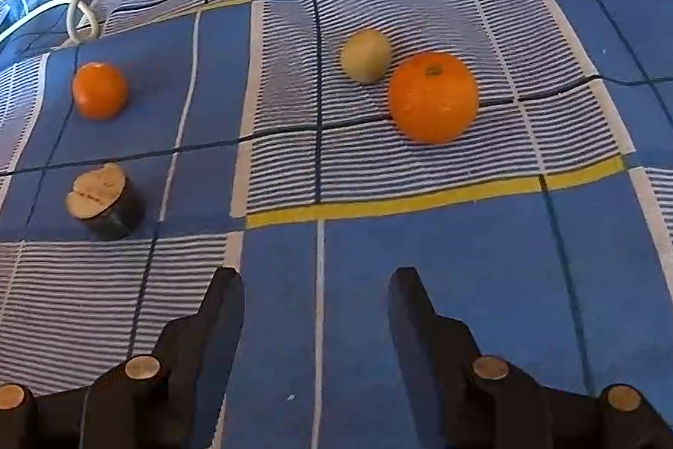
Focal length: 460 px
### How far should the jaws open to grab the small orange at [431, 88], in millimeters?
Somewhere near 38 millimeters.

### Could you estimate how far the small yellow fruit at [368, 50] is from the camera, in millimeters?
Around 218 millimeters.

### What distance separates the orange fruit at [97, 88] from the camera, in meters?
Maybe 0.249 meters.

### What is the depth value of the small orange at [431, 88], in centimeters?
17.8 centimeters, roughly.

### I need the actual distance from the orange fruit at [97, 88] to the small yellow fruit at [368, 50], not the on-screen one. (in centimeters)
approx 15.8 centimeters

